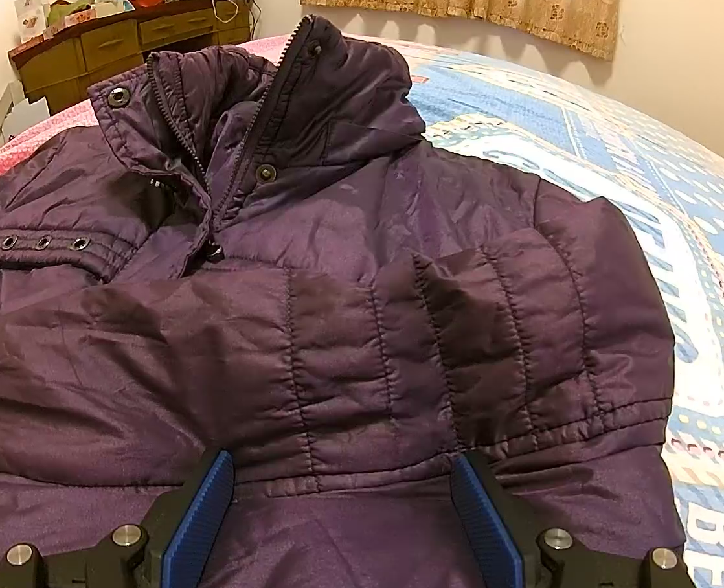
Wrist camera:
**i need the depth for the point at (366, 408)**
That's 9.5 centimeters.

**Straight-line distance, the point at (104, 334) to the point at (407, 443)?**
Somewhere around 8.9 centimeters.

**Of the two, the point at (438, 571) and the point at (216, 239), which is closest to the camera?**
The point at (438, 571), it seems.

**Can you tell how far the point at (493, 323) is from the camera?**
That's 9.3 centimeters.

**Report the depth value at the point at (392, 283).**
The depth is 10.0 centimeters.

